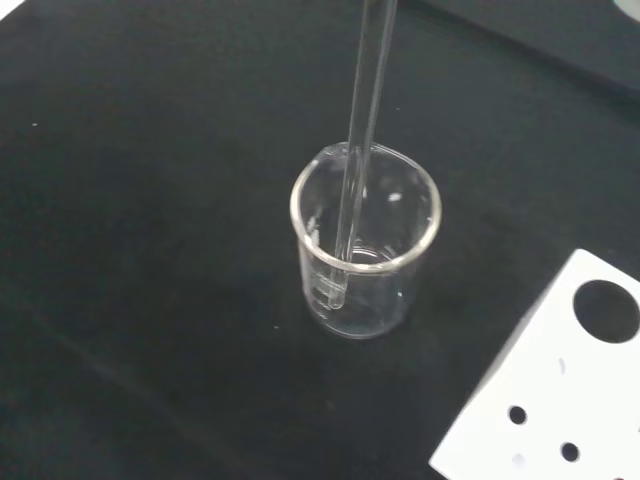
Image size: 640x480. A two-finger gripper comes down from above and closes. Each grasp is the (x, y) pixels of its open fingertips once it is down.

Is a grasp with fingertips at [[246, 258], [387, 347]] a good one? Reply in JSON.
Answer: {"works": false, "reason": "slips"}

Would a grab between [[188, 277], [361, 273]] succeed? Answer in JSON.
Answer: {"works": false, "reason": "finger_hits_object"}

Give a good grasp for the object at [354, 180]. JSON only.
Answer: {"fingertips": [[273, 222], [452, 245]]}

